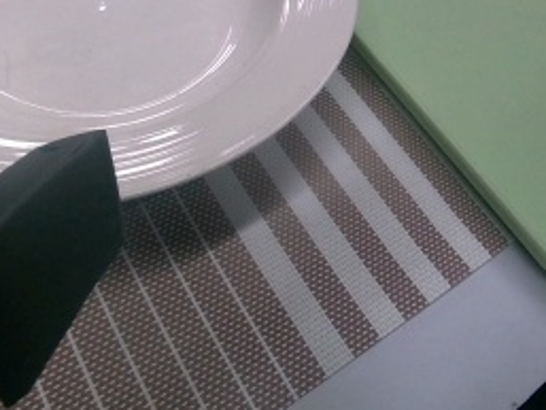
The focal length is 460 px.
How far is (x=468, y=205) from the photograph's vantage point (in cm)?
18.5

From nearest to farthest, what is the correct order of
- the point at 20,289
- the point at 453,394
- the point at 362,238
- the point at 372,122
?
the point at 20,289 → the point at 453,394 → the point at 362,238 → the point at 372,122

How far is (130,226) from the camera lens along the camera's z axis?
0.174 m

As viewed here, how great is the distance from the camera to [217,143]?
0.152 metres

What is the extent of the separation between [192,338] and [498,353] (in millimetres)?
108

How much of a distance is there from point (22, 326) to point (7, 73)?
0.159m

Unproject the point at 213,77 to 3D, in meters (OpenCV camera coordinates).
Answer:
(-0.024, -0.053, 0.194)

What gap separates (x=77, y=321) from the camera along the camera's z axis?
16.0 centimetres

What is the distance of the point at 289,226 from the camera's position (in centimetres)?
17.7

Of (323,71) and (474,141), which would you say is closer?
(323,71)

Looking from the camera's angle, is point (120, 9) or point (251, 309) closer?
point (251, 309)

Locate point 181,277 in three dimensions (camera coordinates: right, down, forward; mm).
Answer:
(-31, 25, 167)

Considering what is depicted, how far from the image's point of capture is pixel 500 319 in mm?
166

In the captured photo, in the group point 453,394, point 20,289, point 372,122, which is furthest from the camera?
point 372,122

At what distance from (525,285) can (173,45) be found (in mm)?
176

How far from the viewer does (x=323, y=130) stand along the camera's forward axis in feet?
0.643

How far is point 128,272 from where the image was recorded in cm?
16.7

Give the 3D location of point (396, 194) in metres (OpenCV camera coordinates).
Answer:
(0.051, -0.004, 0.185)

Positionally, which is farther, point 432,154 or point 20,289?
point 432,154

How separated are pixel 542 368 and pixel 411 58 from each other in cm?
14.4

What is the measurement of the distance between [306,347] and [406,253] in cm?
5.2

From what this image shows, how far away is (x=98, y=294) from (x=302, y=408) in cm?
7.8

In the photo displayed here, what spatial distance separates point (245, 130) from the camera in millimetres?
154
